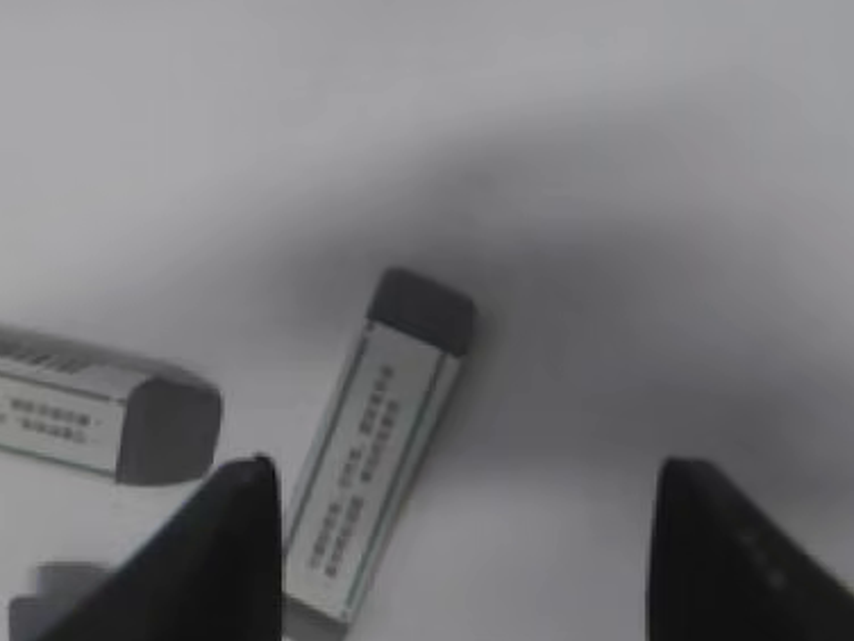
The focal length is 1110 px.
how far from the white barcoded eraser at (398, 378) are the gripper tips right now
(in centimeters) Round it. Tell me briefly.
Looks like 5 centimetres.

